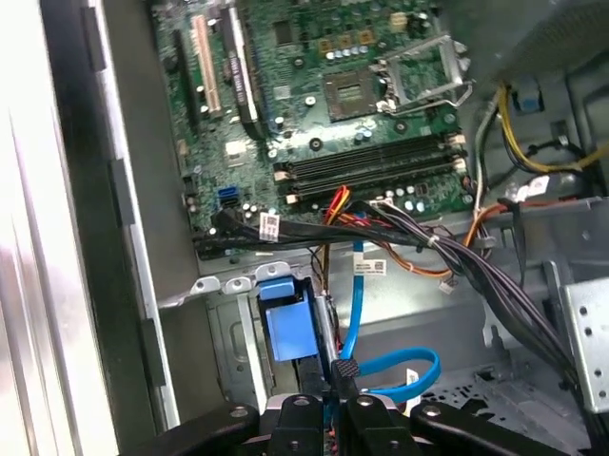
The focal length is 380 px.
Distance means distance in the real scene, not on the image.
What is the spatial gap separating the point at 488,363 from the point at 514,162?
17.6 centimetres

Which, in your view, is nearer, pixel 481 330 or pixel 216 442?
pixel 216 442

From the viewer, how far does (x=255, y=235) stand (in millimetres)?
261

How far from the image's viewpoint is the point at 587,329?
17.8cm

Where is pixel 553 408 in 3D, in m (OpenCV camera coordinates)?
(0.174, 0.122, 0.259)

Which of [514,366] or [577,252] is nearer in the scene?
[577,252]

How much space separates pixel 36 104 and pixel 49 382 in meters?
0.262

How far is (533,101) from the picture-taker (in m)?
0.336

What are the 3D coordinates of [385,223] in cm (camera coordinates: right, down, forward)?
(6.0, -0.6, 27.2)

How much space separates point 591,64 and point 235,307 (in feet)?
1.184

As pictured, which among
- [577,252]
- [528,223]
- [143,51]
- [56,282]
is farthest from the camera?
[56,282]

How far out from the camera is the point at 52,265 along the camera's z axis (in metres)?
0.350

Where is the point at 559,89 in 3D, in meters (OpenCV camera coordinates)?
(0.232, -0.128, 0.336)

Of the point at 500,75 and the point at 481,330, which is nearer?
the point at 500,75

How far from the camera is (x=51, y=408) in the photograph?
34.6cm

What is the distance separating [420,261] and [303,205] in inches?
4.54

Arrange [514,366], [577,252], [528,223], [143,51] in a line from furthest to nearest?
[514,366], [143,51], [528,223], [577,252]

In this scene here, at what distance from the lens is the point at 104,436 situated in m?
0.345

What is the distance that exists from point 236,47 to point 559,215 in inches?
9.24

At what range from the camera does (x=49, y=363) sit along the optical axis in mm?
348

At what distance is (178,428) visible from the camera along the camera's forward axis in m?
0.099

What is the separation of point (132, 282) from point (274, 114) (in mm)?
210

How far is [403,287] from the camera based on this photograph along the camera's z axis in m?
0.339
